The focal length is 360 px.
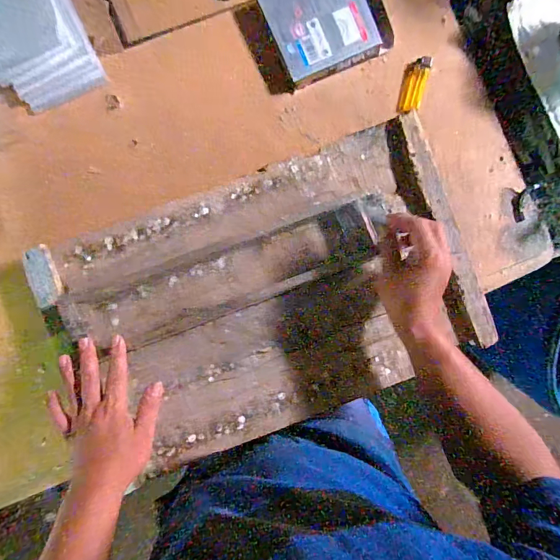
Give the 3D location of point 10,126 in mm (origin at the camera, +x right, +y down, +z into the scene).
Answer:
(-371, -211, 546)

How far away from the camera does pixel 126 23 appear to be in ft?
1.84

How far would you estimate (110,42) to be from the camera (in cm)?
55.2

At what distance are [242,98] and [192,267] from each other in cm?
26.7

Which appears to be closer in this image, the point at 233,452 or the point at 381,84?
the point at 233,452

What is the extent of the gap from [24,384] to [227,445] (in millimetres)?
308

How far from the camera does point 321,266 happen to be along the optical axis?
501 mm

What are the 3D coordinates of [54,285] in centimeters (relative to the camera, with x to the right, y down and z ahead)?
(-28.9, 0.9, 49.2)

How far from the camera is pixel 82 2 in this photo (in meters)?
0.56

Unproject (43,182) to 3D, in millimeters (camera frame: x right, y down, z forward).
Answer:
(-331, -135, 547)

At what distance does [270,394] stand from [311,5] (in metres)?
0.54

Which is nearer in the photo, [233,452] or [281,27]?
[233,452]

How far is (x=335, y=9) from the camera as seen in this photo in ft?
1.70

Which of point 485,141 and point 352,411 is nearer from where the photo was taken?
point 352,411

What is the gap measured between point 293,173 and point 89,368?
1.164ft

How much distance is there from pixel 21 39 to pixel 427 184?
1.909ft

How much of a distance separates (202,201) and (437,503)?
0.47 meters

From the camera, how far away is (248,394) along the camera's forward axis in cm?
49.7

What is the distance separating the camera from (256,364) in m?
0.50

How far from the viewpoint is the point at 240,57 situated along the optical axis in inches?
22.00

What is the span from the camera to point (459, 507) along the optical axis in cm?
36.4
